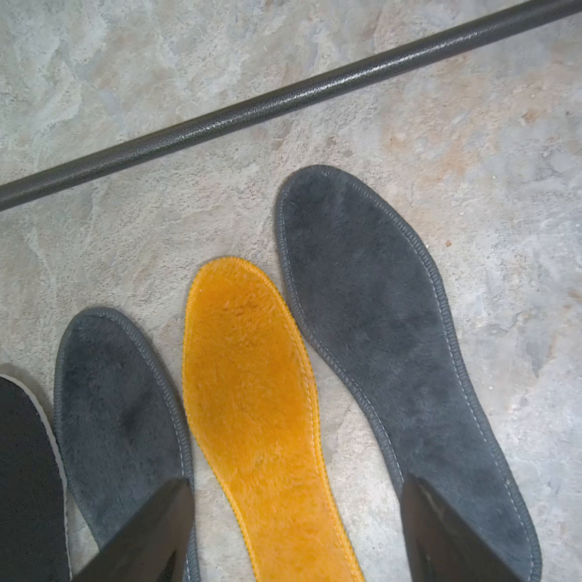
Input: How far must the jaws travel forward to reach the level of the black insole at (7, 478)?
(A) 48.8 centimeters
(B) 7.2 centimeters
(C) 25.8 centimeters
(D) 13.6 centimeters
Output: B
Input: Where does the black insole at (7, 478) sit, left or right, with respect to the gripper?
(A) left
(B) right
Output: A
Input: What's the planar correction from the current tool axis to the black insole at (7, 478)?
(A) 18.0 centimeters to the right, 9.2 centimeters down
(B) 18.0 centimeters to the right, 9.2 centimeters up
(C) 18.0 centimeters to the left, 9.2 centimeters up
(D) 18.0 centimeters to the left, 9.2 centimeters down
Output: D
